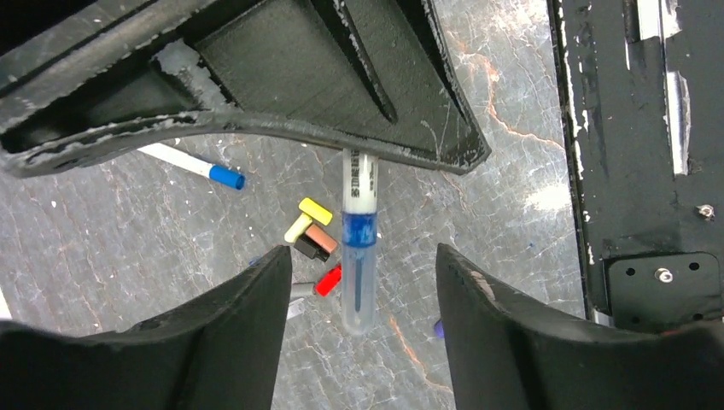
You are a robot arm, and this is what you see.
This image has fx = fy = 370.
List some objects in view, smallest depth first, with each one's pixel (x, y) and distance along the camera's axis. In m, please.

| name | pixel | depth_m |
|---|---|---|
| blue plastic piece | [359, 231] | 0.120 |
| black metal frame | [640, 91] | 0.260 |
| yellow block | [308, 206] | 0.339 |
| yellow block | [303, 221] | 0.345 |
| red block | [332, 278] | 0.345 |
| blue plastic piece | [231, 178] | 0.350 |
| white marker with blue cap | [218, 173] | 0.353 |

